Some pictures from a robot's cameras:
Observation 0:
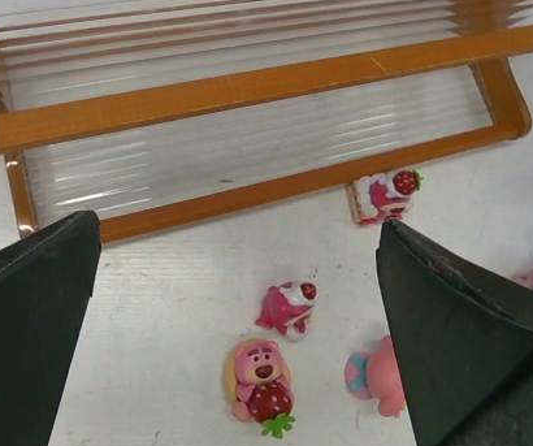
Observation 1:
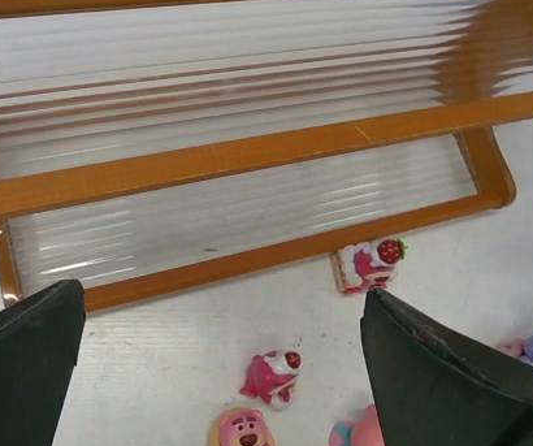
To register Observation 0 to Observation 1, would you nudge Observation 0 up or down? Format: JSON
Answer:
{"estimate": "down"}
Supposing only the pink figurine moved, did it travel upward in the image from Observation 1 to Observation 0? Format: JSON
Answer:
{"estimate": "yes"}
